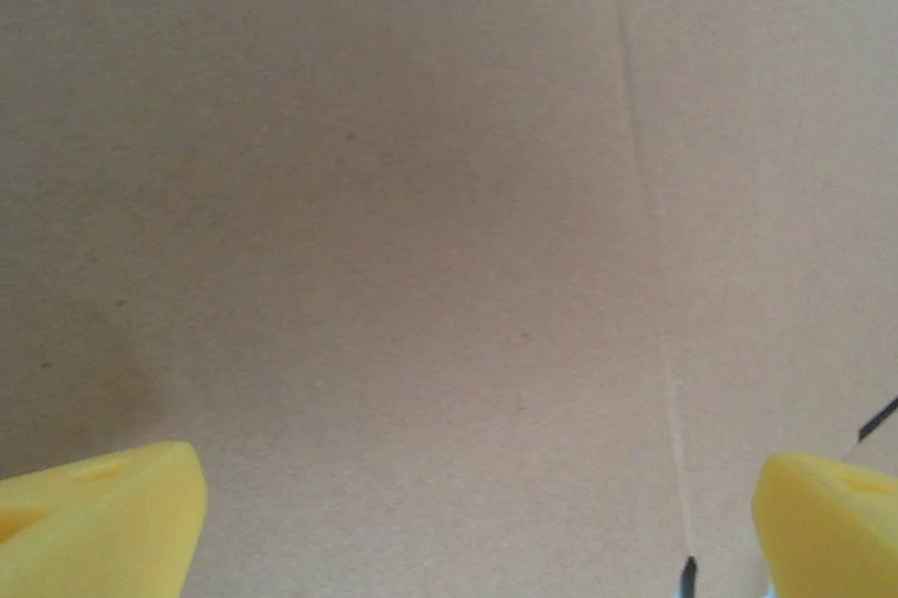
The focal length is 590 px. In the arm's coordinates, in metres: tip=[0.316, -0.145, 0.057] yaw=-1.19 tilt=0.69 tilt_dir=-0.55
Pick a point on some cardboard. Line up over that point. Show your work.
Cardboard: at (446, 241)
Where the gripper would land: (371, 405)
Offset right in the image ≈ 0.019 m
Offset up in the image ≈ 0.038 m
Image right, in the arm's axes = (cos(yaw), sin(yaw)) = (cos(-1.19), sin(-1.19)) = (0.372, -0.928)
Image up, in the arm's axes = (-sin(yaw), cos(yaw)) = (0.928, 0.372)
Move = offset right · image right + offset up · image up = 0.019 · (0.372, -0.928) + 0.038 · (0.928, 0.372) = (0.042, -0.003) m
New position = tip + move = (0.316, -0.145) + (0.042, -0.003) = (0.358, -0.148) m
Length of the move = √(0.042² + (-0.003)²) = 0.042 m
Lined up already (within 0.02 m)? 0.042 ≥ 0.02, so no
